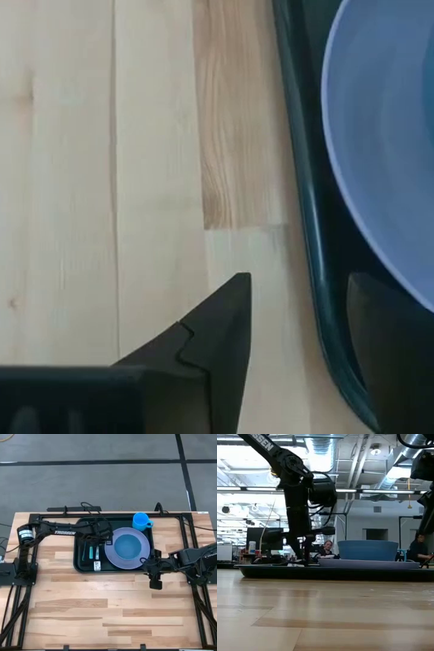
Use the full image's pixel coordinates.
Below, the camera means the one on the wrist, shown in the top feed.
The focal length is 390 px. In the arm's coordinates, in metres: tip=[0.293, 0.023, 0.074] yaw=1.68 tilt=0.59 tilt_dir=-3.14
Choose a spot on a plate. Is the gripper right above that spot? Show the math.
Plate: pixel (407, 241)
Going straight down, the gripper lands at: (270, 297)
Error right in the image ≈ 0.067 m
Error up in the image ≈ 0.028 m
Image right, in the arm's axes = (cos(yaw), sin(yaw)) = (cos(1.68), sin(1.68)) = (-0.109, 0.994)
Image up, in the arm's axes = (-sin(yaw), cos(yaw)) = (-0.994, -0.109)
Move = error right · image right + error up · image up = 0.067 · (-0.109, 0.994) + 0.028 · (-0.994, -0.109) = (-0.035, 0.064) m
Target = tip + move = (0.293, 0.023) + (-0.035, 0.064) = (0.258, 0.087) m
Length of the move = √((-0.035)² + 0.064²) = 0.073 m
Lined up (within 0.02 m)? 0.073 ≥ 0.02, so no
